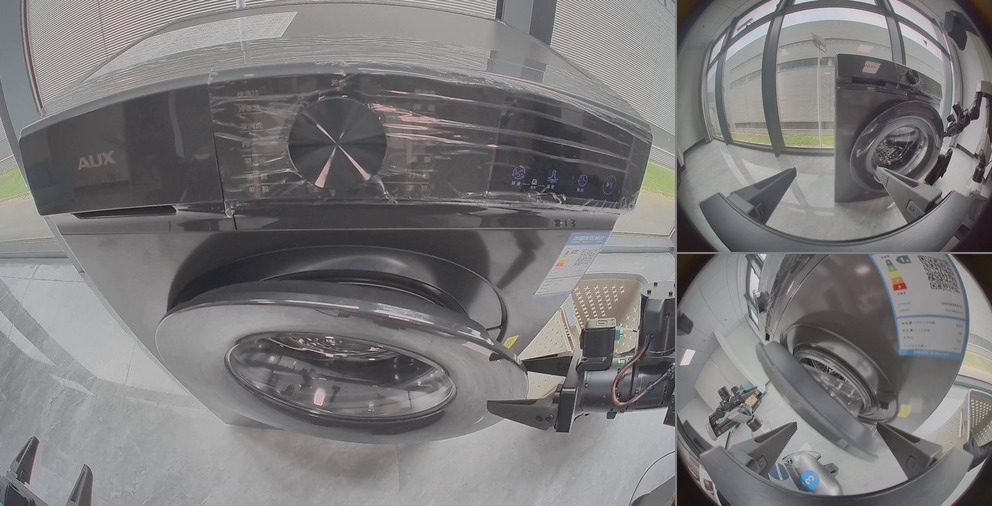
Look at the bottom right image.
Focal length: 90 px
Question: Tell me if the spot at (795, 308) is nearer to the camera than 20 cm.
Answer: Yes.

